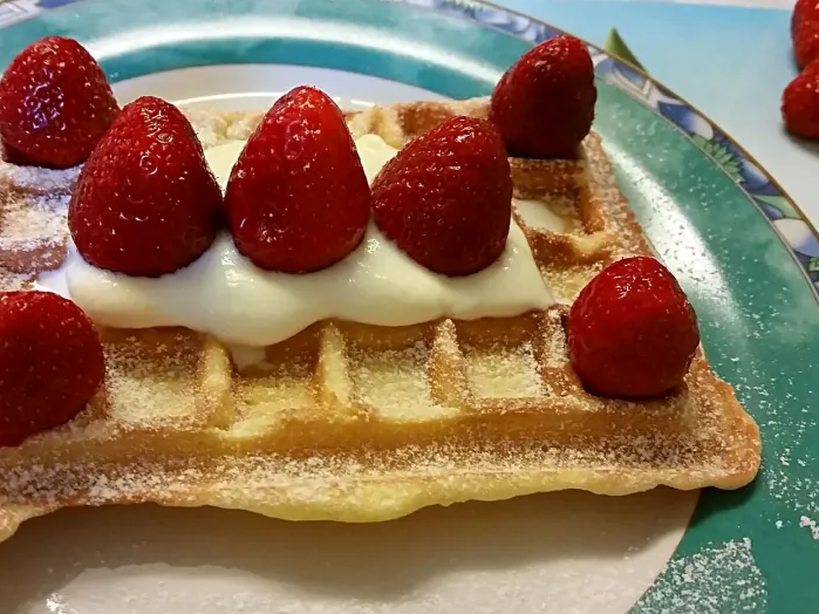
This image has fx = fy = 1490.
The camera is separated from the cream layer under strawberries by 301 millimetres.
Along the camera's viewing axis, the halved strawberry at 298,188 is 292 millimetres out.
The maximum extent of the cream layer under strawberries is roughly 102 millimetres.
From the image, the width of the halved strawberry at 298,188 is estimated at 28 millimetres.
